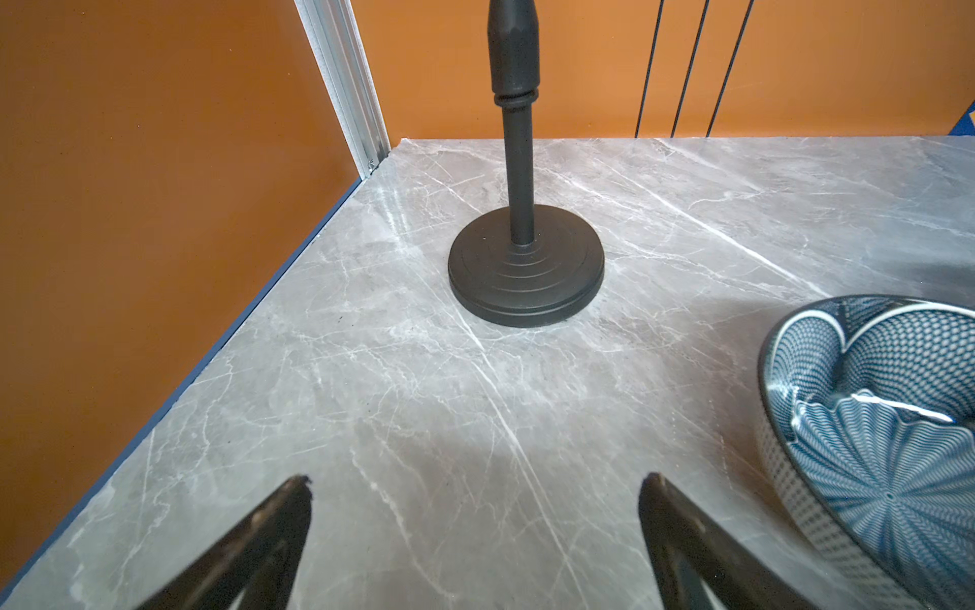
Could you work out how far sideways the hand needs to shift to line up with the blue floral bowl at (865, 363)? Answer: 169 mm to the right
After going 29 mm forward, am I still short of the blue floral bowl? Answer: yes
